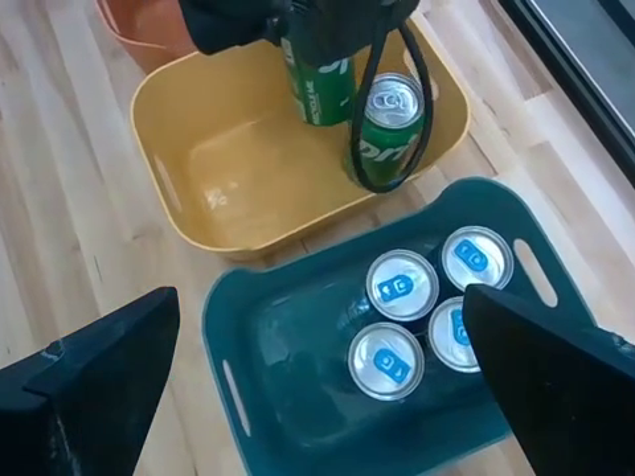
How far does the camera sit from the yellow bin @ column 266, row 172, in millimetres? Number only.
476
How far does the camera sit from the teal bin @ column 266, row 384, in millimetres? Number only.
415
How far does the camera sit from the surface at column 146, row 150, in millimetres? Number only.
361
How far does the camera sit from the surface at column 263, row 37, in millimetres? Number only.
325
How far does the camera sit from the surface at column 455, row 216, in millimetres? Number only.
401
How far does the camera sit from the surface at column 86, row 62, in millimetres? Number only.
513
